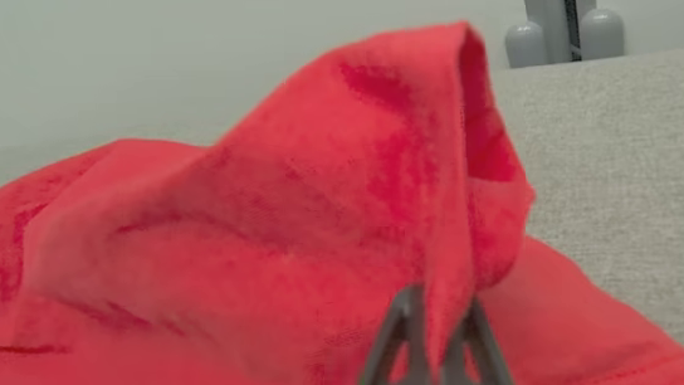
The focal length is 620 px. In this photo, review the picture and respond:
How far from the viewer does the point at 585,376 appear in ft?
0.493

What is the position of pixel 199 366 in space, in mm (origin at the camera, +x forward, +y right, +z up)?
(185, -42, -51)

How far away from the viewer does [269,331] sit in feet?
0.521

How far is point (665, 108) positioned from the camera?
0.252 m

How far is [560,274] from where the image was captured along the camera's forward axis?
0.184 m

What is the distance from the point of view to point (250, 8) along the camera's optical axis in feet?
2.190

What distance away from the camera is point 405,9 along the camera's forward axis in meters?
0.609

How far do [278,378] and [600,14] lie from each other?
499mm

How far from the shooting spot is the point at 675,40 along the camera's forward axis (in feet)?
1.768

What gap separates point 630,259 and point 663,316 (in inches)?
1.00

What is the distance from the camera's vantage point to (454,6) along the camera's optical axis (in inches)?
23.14

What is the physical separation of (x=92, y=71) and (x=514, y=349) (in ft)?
2.476

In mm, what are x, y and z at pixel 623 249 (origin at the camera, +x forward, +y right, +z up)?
(196, 95, -18)

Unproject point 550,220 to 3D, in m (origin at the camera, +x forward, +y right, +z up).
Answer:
(0.219, 0.076, -0.009)

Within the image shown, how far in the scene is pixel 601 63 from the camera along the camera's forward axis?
1.013 ft
